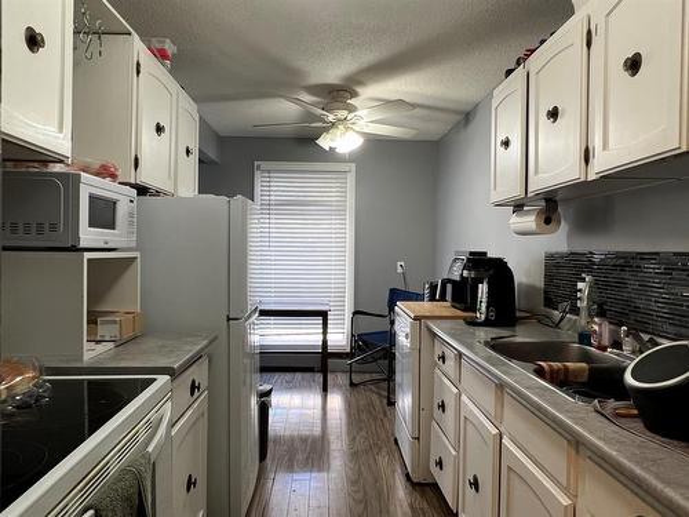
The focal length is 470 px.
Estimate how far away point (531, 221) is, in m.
2.084
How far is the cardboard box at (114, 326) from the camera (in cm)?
177.2
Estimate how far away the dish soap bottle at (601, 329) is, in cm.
174.6
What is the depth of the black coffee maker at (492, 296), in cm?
229.1
